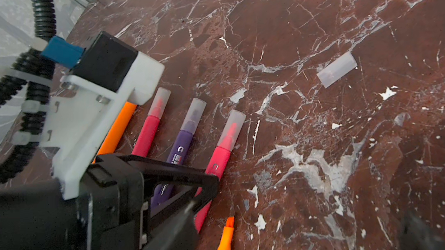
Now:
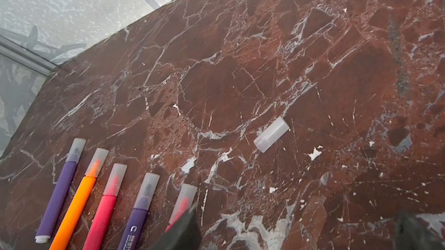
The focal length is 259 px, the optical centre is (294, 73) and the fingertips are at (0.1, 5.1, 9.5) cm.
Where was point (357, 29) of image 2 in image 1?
out of view
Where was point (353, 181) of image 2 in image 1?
[437, 124]
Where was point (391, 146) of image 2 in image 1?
out of view
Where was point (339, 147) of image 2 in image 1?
[419, 89]
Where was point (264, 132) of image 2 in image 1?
[326, 68]
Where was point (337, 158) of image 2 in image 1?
[416, 100]
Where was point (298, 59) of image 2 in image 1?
out of view
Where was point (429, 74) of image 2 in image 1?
out of view
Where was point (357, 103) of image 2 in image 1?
[442, 45]
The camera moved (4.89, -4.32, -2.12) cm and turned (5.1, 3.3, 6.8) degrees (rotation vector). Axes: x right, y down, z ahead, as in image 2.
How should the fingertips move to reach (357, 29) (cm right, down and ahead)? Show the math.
In image 1: out of view, so can't triangulate
Depth: about 29.1 cm
Right of the camera: about 7.1 cm
Down from the camera: about -4.6 cm
Offset = (right, down, depth) - fingertips = (7.1, -4.6, 29.1) - (0.1, 5.1, 9.5) = (7.0, -9.7, 19.6) cm
Would the fingertips close on that exact spot? no
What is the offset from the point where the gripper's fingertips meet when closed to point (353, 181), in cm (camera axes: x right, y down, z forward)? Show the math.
In image 1: (437, 124)
Lens distortion: small
Without the rotation = (437, 124) rotated by (-5.1, -3.3, -6.8) degrees = (427, 130)
Shift in x = 427 - 353 = 74 px
Pixels from centre = 427 - 294 = 133 px
Depth = (focal length * move right - pixels from centre * move ahead) / shift = (259 * 4.89 - 133 * (-2.12)) / 74 = (1266.51 - (-281.96)) / 74 = 1548.47 / 74 = 20.9 cm
Right of the camera: about 4.9 cm
Down from the camera: about 8.2 cm
Offset = (right, down, depth) - fingertips = (4.9, 8.2, 20.9) - (0.1, 5.1, 9.5) = (4.8, 3.1, 11.4) cm
Would the fingertips close on that exact spot? no
